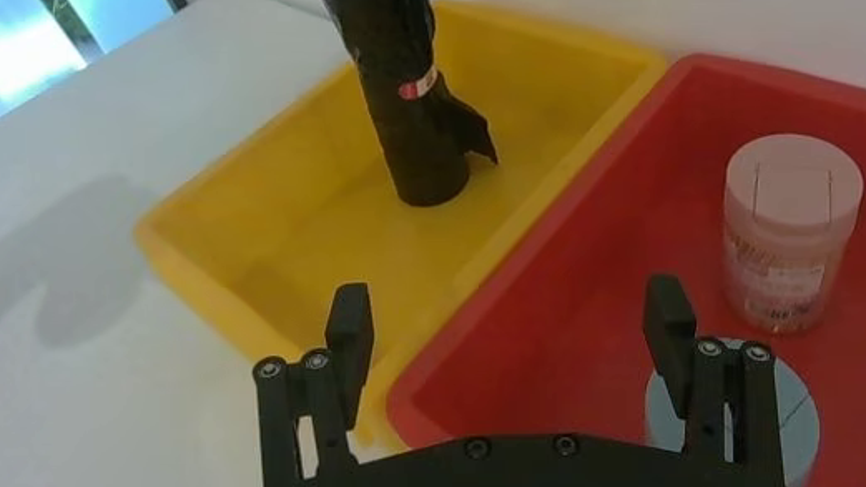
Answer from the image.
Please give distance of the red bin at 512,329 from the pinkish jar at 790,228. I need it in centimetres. I get 11.5 centimetres.
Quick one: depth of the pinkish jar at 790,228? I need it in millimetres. Estimated at 242 millimetres.
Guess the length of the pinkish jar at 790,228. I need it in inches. I'd put the pinkish jar at 790,228 at 3.4 inches.
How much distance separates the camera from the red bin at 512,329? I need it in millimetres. It's about 273 millimetres away.
